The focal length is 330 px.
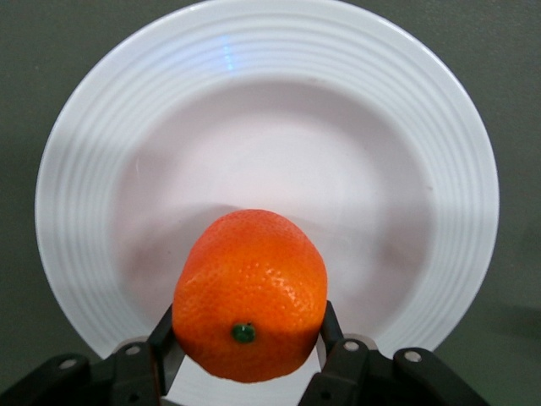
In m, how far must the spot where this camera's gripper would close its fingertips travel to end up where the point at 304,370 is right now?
0.052

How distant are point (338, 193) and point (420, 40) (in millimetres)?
87

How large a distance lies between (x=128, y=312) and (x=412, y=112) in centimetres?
17.0

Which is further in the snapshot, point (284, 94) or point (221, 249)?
point (284, 94)

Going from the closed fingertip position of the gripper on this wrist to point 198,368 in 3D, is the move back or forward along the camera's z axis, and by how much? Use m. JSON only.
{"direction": "forward", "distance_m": 0.019}

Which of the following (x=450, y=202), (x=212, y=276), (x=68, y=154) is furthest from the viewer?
(x=450, y=202)

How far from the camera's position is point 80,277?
0.157 m

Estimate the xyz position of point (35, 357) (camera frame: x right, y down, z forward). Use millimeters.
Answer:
(-154, 98, 211)

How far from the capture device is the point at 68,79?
0.159 m

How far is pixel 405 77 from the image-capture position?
140 millimetres

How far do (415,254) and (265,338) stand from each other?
10.0cm

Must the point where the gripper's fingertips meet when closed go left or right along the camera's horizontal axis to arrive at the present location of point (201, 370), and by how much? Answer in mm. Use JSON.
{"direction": "left", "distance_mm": 30}

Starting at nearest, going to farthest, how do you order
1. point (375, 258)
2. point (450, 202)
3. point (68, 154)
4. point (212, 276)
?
point (212, 276), point (68, 154), point (450, 202), point (375, 258)

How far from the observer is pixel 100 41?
0.154 meters

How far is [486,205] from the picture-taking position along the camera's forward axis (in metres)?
0.159

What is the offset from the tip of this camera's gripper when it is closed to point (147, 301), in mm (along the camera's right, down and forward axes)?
(-57, -12, 9)

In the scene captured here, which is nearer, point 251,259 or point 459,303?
point 251,259

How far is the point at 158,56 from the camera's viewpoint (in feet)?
0.423

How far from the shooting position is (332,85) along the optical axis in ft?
0.467

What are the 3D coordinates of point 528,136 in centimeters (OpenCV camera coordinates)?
(14.4, -3.9, 18.3)

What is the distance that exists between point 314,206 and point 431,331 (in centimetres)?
9.4

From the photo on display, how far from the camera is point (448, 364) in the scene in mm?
236

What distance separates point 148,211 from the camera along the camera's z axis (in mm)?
166

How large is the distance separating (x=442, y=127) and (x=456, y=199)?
37mm

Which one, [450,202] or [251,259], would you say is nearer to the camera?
[251,259]

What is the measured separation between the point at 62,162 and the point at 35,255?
0.269ft

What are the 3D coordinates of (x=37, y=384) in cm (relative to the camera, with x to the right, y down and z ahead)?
(-6.9, 5.2, 9.5)
